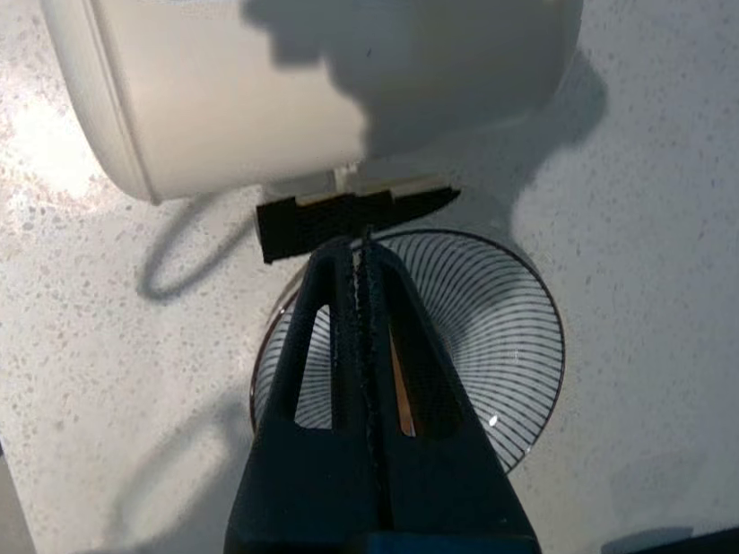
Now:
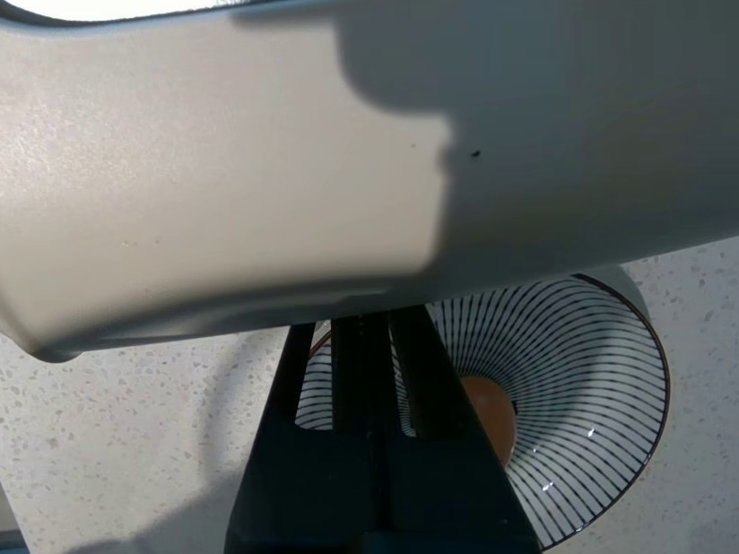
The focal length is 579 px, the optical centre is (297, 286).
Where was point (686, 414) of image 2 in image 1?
[586, 367]
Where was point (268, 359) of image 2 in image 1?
[244, 336]
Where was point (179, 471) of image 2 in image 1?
[171, 446]
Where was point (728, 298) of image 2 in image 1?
[599, 264]
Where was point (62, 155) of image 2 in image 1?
[170, 63]
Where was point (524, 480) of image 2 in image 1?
hidden
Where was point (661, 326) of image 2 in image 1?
[553, 290]
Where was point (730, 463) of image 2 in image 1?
[629, 409]
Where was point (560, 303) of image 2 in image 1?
[469, 268]
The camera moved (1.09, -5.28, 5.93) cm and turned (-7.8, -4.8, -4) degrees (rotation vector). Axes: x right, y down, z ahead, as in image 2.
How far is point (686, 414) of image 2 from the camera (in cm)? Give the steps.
Match in image 1: (586, 367)
Lens distortion: small
With the camera's turn undone = (586, 367) rotated by (7.8, 4.8, 4) degrees = (641, 312)
Parallax in y = 312 - 414 = -102 px
Pixels from centre = 312 - 286 = 26 px
Depth = (focal length * move down - pixels from centre * move ahead) / parallax = (579 * (-5.28) - 26 * 5.93) / (-102) = (-3057.12 - 154.18) / (-102) = -3211.3 / (-102) = 31.5 cm
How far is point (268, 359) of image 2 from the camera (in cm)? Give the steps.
Match in image 1: (244, 336)
Lens distortion: small
With the camera's turn undone = (244, 336) rotated by (7.8, 4.8, 4) degrees = (292, 255)
Parallax in y = 255 - 359 = -104 px
Pixels from centre = 255 - 286 = -31 px
Depth = (focal length * move down - pixels from centre * move ahead) / parallax = (579 * (-5.28) - (-31) * 5.93) / (-104) = (-3057.12 - (-183.83)) / (-104) = -2873.29 / (-104) = 27.6 cm
